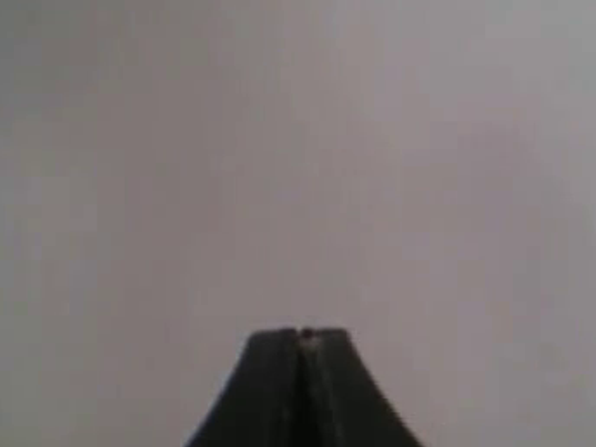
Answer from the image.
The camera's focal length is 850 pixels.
> Work out how far the wall located at <257, 49> is from the camera's viewpoint.
(a) 0.61 m
(b) 1.17 m
(c) 0.31 m
(d) 0.16 m
a
> Order the spot at <283, 435> and the spot at <11, 354> by distance to the camera: which is closest?
(a) the spot at <283, 435>
(b) the spot at <11, 354>
a
> So is the spot at <553, 217> further from the camera than 0.5 m, would you say?
(a) Yes
(b) No
a
> Estimate how far from the lens the spot at <134, 161> is.
(a) 1.24 m
(b) 2.46 m
(c) 0.62 m
(d) 4.91 m
c
> Tell me the distance between the camera and the spot at <161, 35>.
(a) 0.42 m
(b) 1.21 m
(c) 0.85 m
(d) 0.60 m
d
> distance from camera to the spot at <458, 115>?
(a) 0.94 m
(b) 0.63 m
b
> Give an estimate of the distance between the spot at <161, 35> and the wall located at <257, 49>.
(a) 0.07 m
(b) 0.10 m
a
> For the log: distance between the spot at <37, 44> and the spot at <11, 354>?
(a) 0.54 m
(b) 0.36 m
(c) 0.24 m
c
